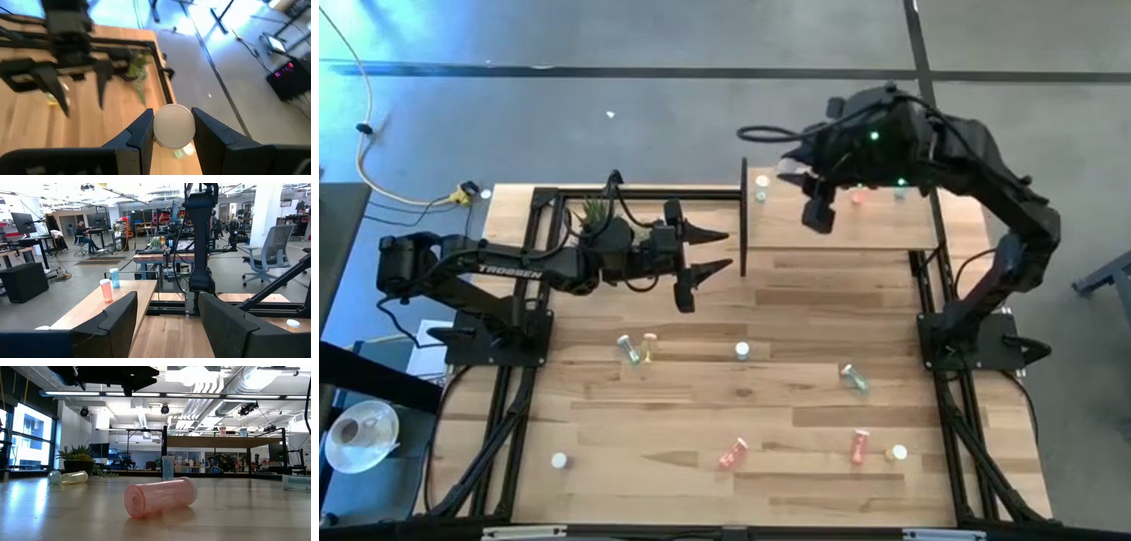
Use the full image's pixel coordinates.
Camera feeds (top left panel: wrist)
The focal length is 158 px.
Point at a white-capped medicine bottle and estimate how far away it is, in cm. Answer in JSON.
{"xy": [173, 127], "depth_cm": 9.2}
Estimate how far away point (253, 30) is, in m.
3.435
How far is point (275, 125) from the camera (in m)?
2.042
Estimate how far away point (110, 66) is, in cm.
29.4
